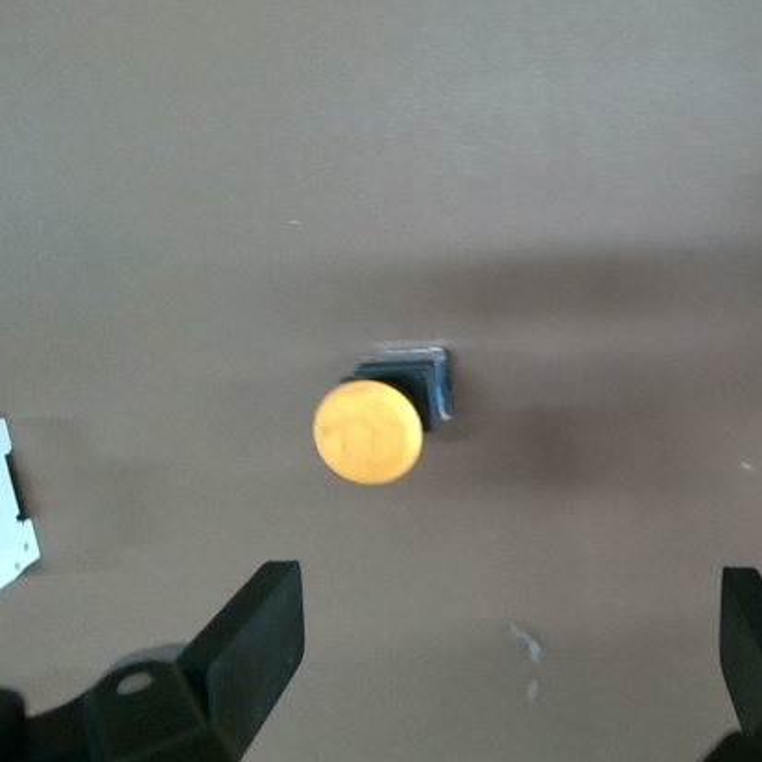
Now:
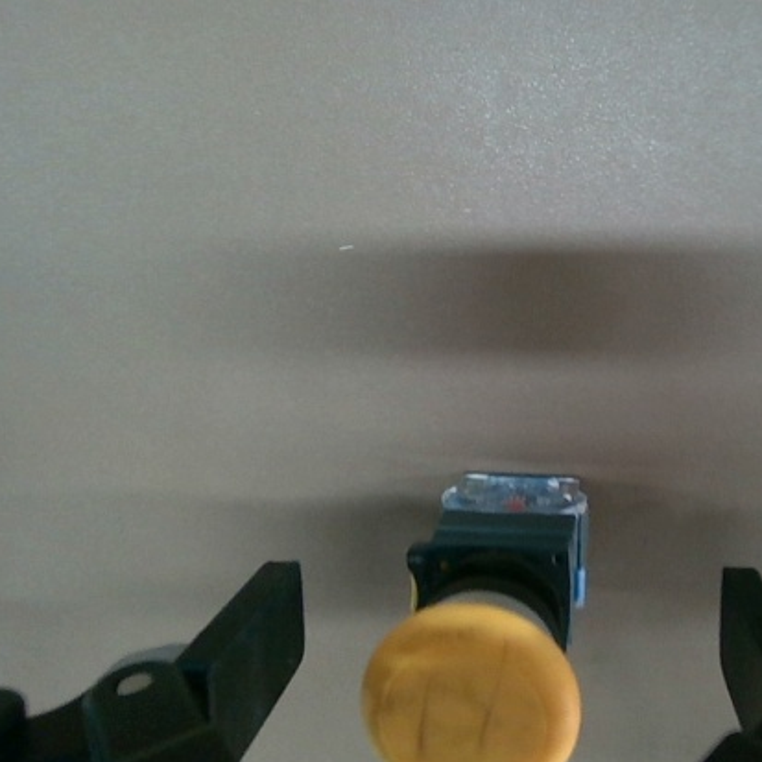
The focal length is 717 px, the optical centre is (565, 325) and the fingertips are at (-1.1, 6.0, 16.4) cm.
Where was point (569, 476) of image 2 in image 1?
[438, 346]
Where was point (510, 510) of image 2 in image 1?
[398, 360]
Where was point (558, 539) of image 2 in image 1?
[422, 370]
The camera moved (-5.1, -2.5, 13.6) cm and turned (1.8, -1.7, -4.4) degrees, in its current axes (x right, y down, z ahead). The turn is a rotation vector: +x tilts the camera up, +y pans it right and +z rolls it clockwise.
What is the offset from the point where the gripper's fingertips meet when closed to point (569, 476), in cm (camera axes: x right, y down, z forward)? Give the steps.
In image 1: (438, 346)
Lens distortion: small
Corrected for the turn = (438, 346) rotated by (-1.8, 1.7, 4.4) degrees = (458, 359)
Shift in y = 359 - 476 = -117 px
Pixels from centre = 359 - 325 = 34 px
Depth = (focal length × move down - pixels from centre × move ahead) / shift = (717 × (-2.5) - 34 × 13.6) / (-117) = (-1792.5 - 462.4) / (-117) = -2254.9 / (-117) = 19.3 cm
Right of the camera = (x - centre x) × depth / focal length = (569 - 565) × 19.3 / 717 = 0.1 cm
Down from the camera = (y - centre y) × depth / focal length = (476 - 325) × 19.3 / 717 = 4.1 cm
Offset = (right, down, depth) - fingertips = (0.1, 4.1, 19.3) - (-1.1, 6.0, 16.4) = (1.2, -1.9, 2.9) cm
Is that point where the fingertips would close? no
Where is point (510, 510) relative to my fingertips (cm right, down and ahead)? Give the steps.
In image 1: (398, 360)
Lens distortion: small
Corrected for the turn = (398, 360) rotated by (-1.8, 1.7, 4.4) degrees = (417, 370)
Shift in y = 370 - 510 = -140 px
Pixels from centre = 370 - 325 = 45 px
Depth = (focal length × move down - pixels from centre × move ahead) / shift = (717 × (-2.5) - 45 × 13.6) / (-140) = (-1792.5 - 612) / (-140) = -2404.5 / (-140) = 17.2 cm
Right of the camera = (x - centre x) × depth / focal length = (510 - 565) × 17.2 / 717 = -1.3 cm
Down from the camera = (y - centre y) × depth / focal length = (510 - 325) × 17.2 / 717 = 4.4 cm
Offset = (right, down, depth) - fingertips = (-1.3, 4.4, 17.2) - (-1.1, 6.0, 16.4) = (-0.2, -1.6, 0.8) cm
Is that point where the fingertips would close? maybe
